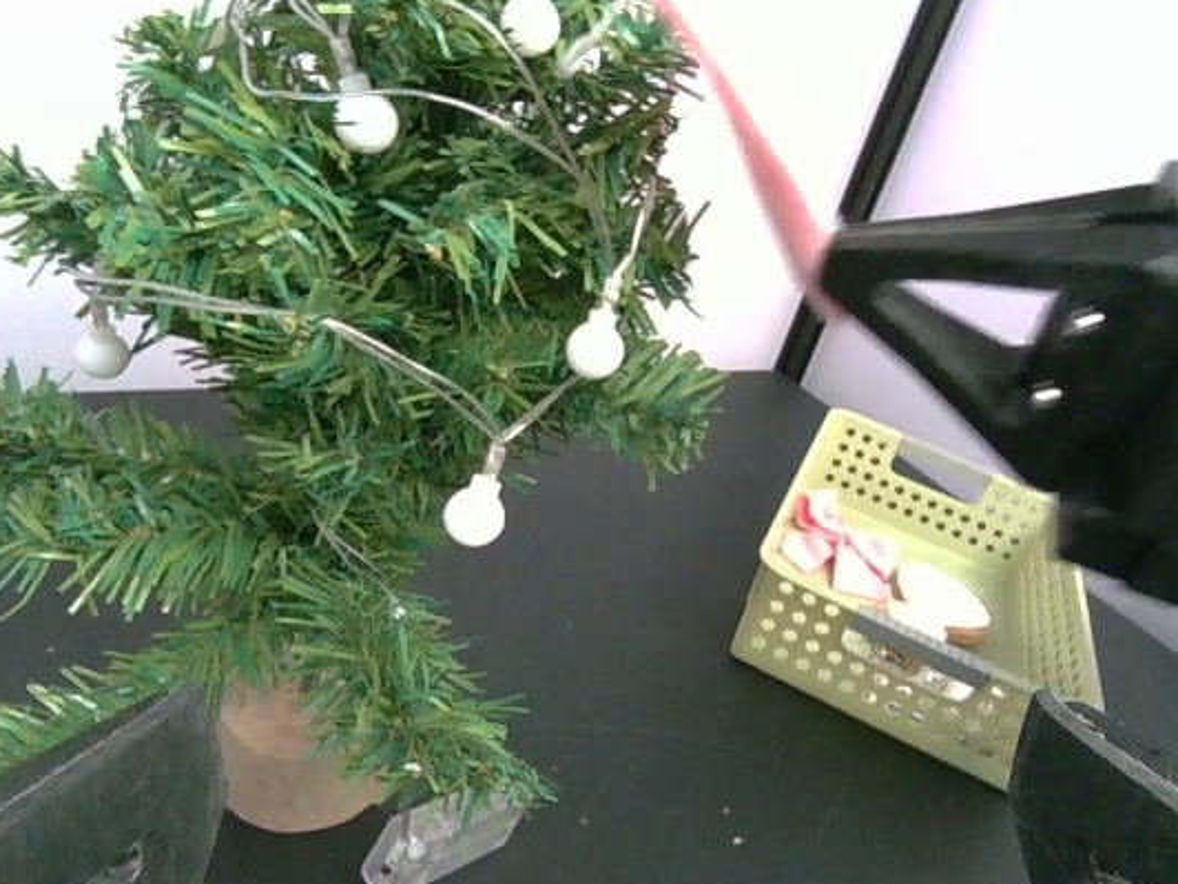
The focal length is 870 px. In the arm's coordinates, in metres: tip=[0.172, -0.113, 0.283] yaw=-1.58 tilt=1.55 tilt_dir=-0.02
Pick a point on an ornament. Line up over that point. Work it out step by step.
Ornament: pixel (474, 515)
Where the gripper would land: below the picture
Error right in the picture ≈ -0.024 m
Error up in the picture ≈ 0.119 m
Picture right, in the arm's axes = (cos(yaw), sin(yaw)) = (cos(-1.58), sin(-1.58)) = (-0.009, -1.000)
Picture up, in the arm's axes = (-sin(yaw), cos(yaw)) = (1.000, -0.009)
Move = error right · picture right + error up · picture up = -0.024 · (-0.009, -1.000) + 0.119 · (1.000, -0.009) = (0.119, 0.023) m
Target = tip + move = (0.172, -0.113) + (0.119, 0.023) = (0.291, -0.090) m
Length of the move = √(0.119² + 0.023²) = 0.121 m
Lined up already (within 0.02 m)? 0.121 ≥ 0.02, so no
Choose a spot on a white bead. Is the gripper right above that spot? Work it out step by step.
White bead: pixel (102, 355)
Where the gripper would land: below the picture
Error right in the picture ≈ -0.148 m
Error up in the picture ≈ 0.176 m
Picture right, in the arm's axes = (cos(yaw), sin(yaw)) = (cos(-1.58), sin(-1.58)) = (-0.009, -1.000)
Picture up, in the arm's axes = (-sin(yaw), cos(yaw)) = (1.000, -0.009)
Move = error right · picture right + error up · picture up = -0.148 · (-0.009, -1.000) + 0.176 · (1.000, -0.009) = (0.177, 0.146) m
Target = tip + move = (0.172, -0.113) + (0.177, 0.146) = (0.349, 0.033) m
Length of the move = √(0.177² + 0.146²) = 0.229 m
Lined up (within 0.02 m)? 0.229 ≥ 0.02, so no
